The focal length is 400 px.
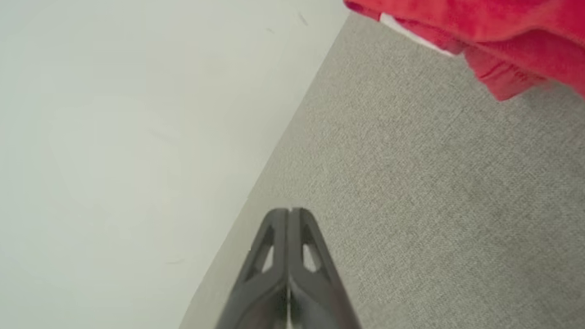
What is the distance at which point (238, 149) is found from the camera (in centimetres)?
66.4

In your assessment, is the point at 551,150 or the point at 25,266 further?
the point at 25,266

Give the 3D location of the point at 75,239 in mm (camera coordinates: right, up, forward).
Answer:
(-416, -145, 774)

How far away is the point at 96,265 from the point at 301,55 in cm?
60.3

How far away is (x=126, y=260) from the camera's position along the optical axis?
821mm

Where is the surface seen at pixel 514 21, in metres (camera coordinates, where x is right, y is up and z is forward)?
(0.054, 0.035, 0.097)

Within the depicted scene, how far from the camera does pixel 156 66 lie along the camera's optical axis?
0.574 m

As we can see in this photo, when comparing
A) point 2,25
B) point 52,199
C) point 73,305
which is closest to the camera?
point 2,25

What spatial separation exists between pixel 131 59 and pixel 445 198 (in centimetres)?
50.3

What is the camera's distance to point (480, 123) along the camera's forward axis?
187 millimetres

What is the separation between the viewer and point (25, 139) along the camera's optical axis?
63.4 centimetres

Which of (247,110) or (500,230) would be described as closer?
(500,230)

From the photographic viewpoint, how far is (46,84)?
1.908ft

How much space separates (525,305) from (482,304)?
18mm

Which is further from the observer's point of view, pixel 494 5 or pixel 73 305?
pixel 73 305

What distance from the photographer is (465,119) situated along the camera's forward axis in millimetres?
195

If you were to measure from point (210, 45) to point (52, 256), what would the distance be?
1.825ft

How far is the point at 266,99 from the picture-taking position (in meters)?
0.612

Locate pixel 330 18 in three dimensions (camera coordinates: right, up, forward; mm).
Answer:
(51, 195, 542)

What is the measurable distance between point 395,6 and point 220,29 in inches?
17.97

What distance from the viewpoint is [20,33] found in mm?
534

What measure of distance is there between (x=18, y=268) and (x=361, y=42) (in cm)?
83.6

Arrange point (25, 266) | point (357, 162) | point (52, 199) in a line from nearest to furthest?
1. point (357, 162)
2. point (52, 199)
3. point (25, 266)
